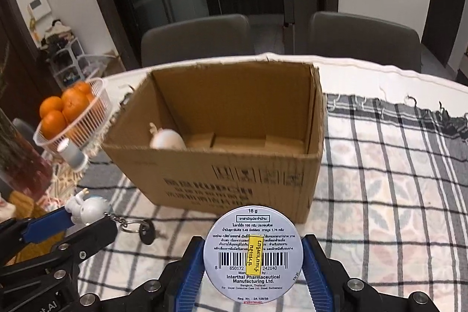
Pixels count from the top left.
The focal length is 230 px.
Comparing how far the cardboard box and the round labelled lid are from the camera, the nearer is the round labelled lid.
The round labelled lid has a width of 4.8 centimeters.
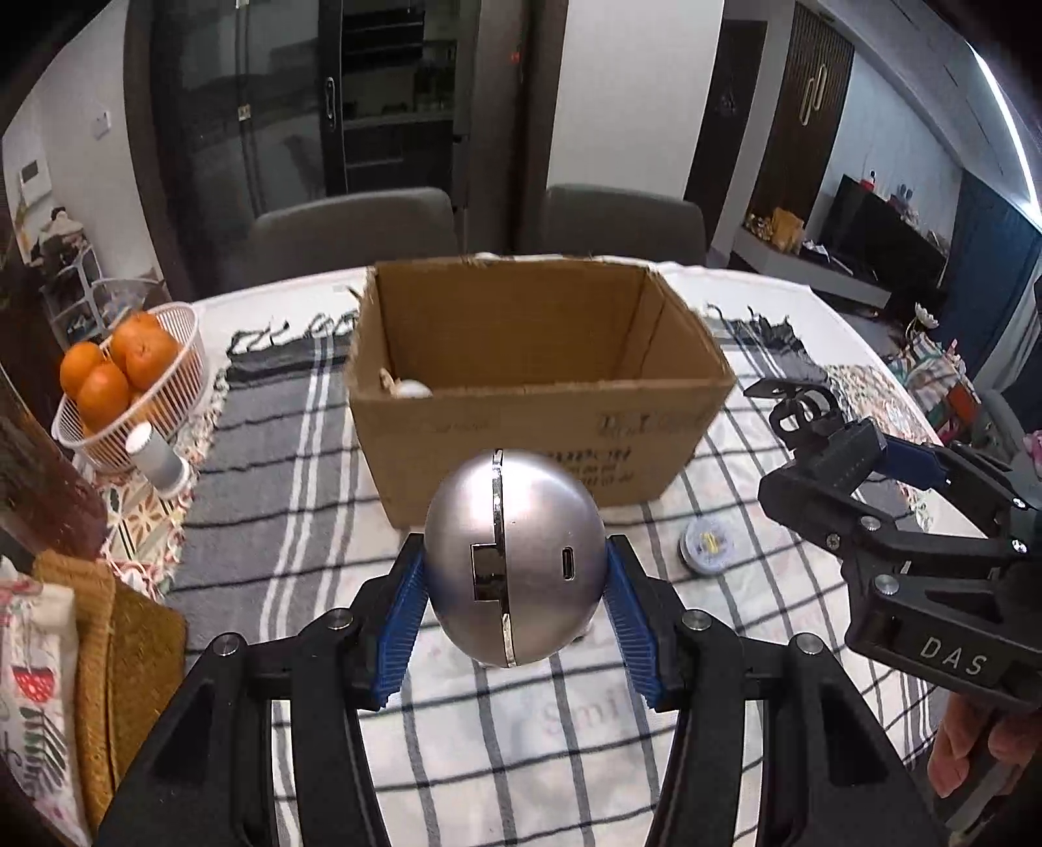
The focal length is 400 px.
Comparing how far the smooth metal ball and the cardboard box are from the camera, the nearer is the smooth metal ball.
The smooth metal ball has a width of 4.9 centimeters.
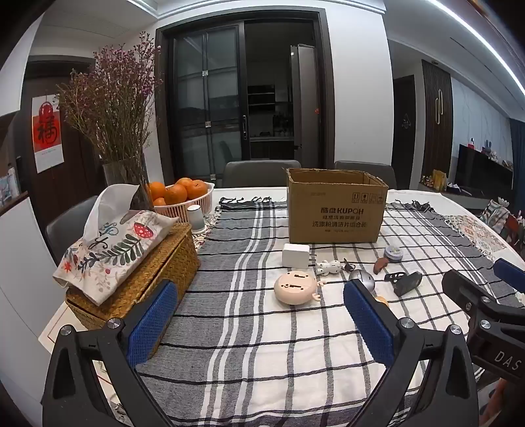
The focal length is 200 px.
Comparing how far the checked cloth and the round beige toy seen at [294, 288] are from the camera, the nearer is the checked cloth.
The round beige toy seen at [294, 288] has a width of 6.9 centimeters.
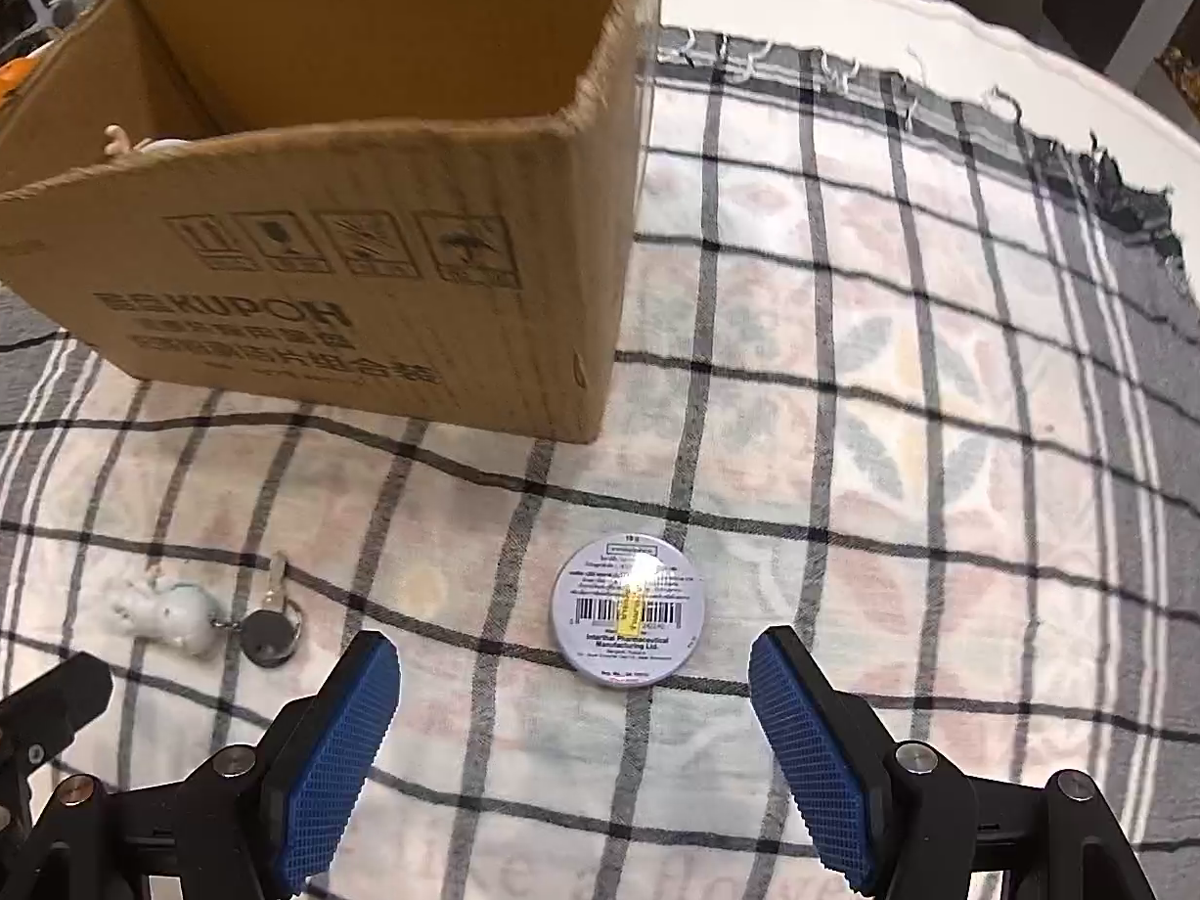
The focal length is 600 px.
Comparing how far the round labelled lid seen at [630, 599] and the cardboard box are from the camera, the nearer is the round labelled lid.
